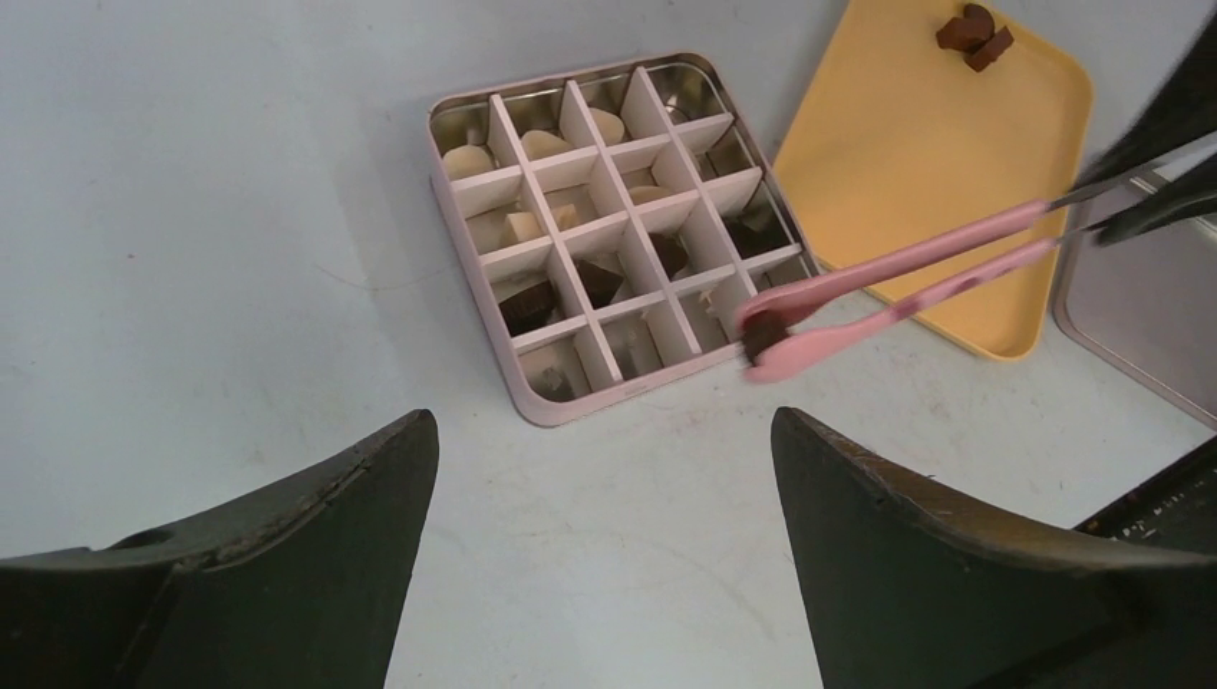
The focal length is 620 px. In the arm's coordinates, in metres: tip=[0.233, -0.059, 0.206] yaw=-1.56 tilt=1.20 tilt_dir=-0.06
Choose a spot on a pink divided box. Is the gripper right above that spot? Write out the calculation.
Pink divided box: pixel (652, 193)
Spot straight below the gripper: (537, 489)
Error right in the picture ≈ 0.062 m
Error up in the picture ≈ 0.177 m
Picture right, in the arm's axes = (cos(yaw), sin(yaw)) = (cos(-1.56), sin(-1.56)) = (0.011, -1.000)
Picture up, in the arm's axes = (-sin(yaw), cos(yaw)) = (1.000, 0.011)
Move = error right · picture right + error up · picture up = 0.062 · (0.011, -1.000) + 0.177 · (1.000, 0.011) = (0.178, -0.060) m
New position = tip + move = (0.233, -0.059) + (0.178, -0.060) = (0.411, -0.119) m
Length of the move = √(0.178² + (-0.060)²) = 0.188 m
Lined up (within 0.02 m)? 0.188 ≥ 0.02, so no
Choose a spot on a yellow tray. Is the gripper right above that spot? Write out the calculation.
Yellow tray: pixel (927, 142)
Spot straight below the gripper: (537, 489)
Error right in the picture ≈ 0.290 m
Error up in the picture ≈ 0.265 m
Picture right, in the arm's axes = (cos(yaw), sin(yaw)) = (cos(-1.56), sin(-1.56)) = (0.011, -1.000)
Picture up, in the arm's axes = (-sin(yaw), cos(yaw)) = (1.000, 0.011)
Move = error right · picture right + error up · picture up = 0.290 · (0.011, -1.000) + 0.265 · (1.000, 0.011) = (0.268, -0.287) m
New position = tip + move = (0.233, -0.059) + (0.268, -0.287) = (0.501, -0.346) m
Length of the move = √(0.268² + (-0.287)²) = 0.393 m
Lined up (within 0.02 m)? 0.393 ≥ 0.02, so no
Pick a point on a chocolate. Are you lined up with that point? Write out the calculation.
Chocolate: pixel (602, 280)
Spot straight below the gripper: (537, 489)
Error right in the picture ≈ 0.030 m
Error up in the picture ≈ 0.114 m
Picture right, in the arm's axes = (cos(yaw), sin(yaw)) = (cos(-1.56), sin(-1.56)) = (0.011, -1.000)
Picture up, in the arm's axes = (-sin(yaw), cos(yaw)) = (1.000, 0.011)
Move = error right · picture right + error up · picture up = 0.030 · (0.011, -1.000) + 0.114 · (1.000, 0.011) = (0.114, -0.029) m
New position = tip + move = (0.233, -0.059) + (0.114, -0.029) = (0.347, -0.088) m
Length of the move = √(0.114² + (-0.029)²) = 0.118 m
Lined up (within 0.02 m)? 0.118 ≥ 0.02, so no
